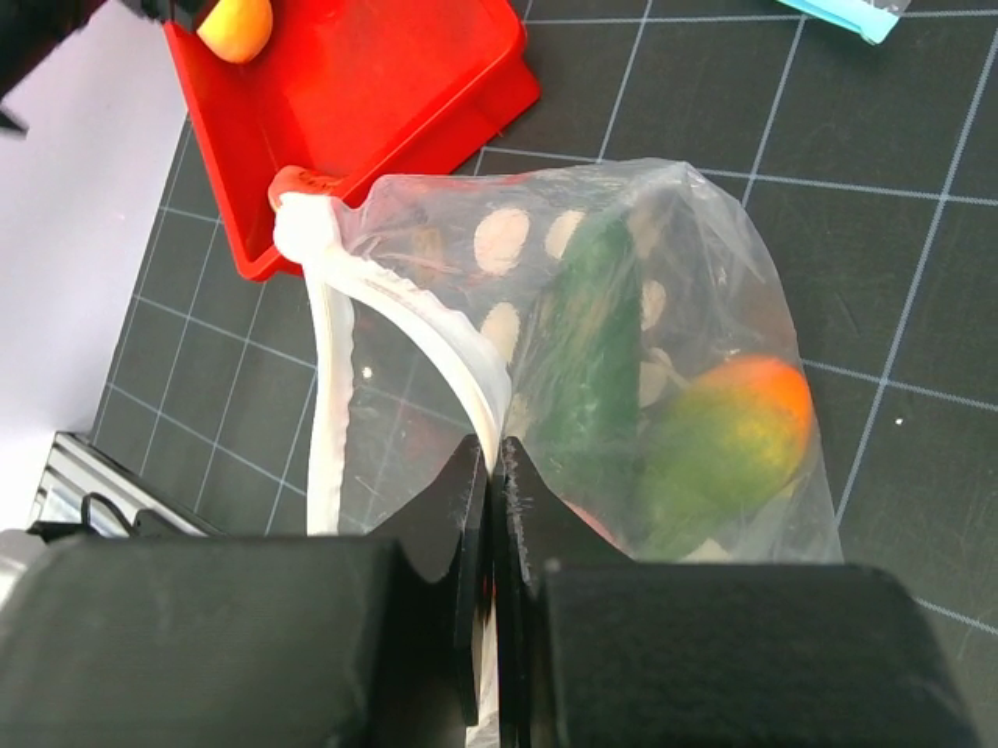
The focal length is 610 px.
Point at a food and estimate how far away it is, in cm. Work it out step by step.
Pixel: (237, 27)
Edges: (197, 31), (270, 31)
Apparent size = 270 − 197 = 73 px
Actual size ≈ 6.9 cm
Depth = focal length × actual size / apparent size = 610 × 6.9 / 73 = 57.7 cm
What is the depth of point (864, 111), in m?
0.36
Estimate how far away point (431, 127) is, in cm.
43.0
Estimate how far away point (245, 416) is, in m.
0.59
